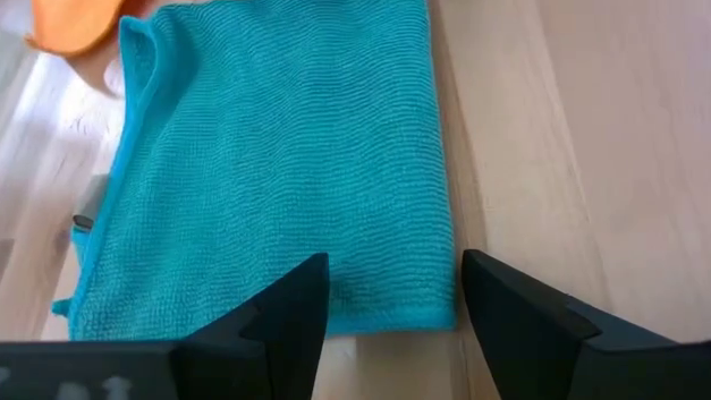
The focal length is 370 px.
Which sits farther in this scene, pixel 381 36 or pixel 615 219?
pixel 381 36

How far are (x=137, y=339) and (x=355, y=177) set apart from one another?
88mm

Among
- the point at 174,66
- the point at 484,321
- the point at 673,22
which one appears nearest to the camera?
the point at 484,321

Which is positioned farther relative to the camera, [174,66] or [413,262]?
[174,66]

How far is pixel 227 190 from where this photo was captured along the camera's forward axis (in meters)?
0.136

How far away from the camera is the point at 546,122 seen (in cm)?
11.4

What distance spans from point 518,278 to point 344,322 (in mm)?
50

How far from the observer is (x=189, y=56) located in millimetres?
165

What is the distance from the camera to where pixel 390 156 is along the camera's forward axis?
0.118 meters

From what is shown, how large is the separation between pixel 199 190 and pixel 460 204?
9.6 centimetres

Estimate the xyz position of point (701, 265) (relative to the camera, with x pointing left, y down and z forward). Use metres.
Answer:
(-0.085, 0.016, 0.088)

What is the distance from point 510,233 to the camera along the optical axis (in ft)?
0.346

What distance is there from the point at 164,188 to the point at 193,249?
30 millimetres

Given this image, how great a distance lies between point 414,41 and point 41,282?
194 millimetres

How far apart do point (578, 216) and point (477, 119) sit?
0.144 feet

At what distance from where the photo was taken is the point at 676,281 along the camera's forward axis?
8.8 centimetres

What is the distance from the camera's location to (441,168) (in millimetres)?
113

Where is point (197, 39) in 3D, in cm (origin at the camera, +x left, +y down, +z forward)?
(7.2, -7.3, 16.7)

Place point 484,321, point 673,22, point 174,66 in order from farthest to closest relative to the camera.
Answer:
point 174,66, point 673,22, point 484,321

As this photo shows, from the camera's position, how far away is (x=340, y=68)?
5.55 inches

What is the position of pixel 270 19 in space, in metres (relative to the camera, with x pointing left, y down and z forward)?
(0.037, -0.078, 0.159)

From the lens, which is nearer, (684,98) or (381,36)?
(684,98)

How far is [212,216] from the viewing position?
0.133m
